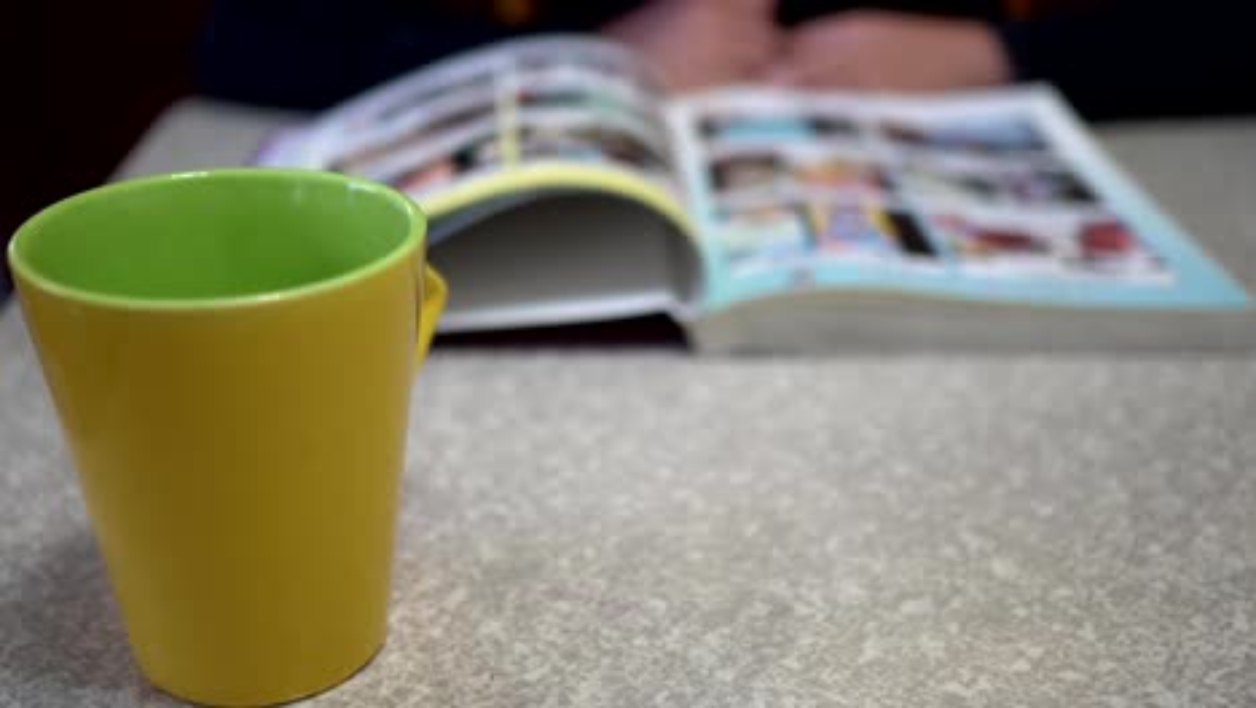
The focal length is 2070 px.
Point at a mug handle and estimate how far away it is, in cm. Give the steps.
Pixel: (428, 309)
Endpoints: (417, 368), (433, 269)
Apparent size = sqrt((433 - 417)^2 + (368 - 269)^2) = 100 px
Physical size: about 2.2 cm
Depth = focal length * physical size / apparent size = 2070 * 2.2 / 100 = 45.5 cm
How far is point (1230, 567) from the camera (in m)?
0.463
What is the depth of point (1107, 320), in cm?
56.6
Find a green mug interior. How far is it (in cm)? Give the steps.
Pixel: (216, 234)
Endpoints: (12, 250), (420, 218)
Apparent size = sqrt((420 - 12)^2 + (250 - 218)^2) = 409 px
Physical size: about 8.6 cm
Depth = focal length * physical size / apparent size = 2070 * 8.6 / 409 = 43.5 cm
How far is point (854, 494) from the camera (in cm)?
49.4
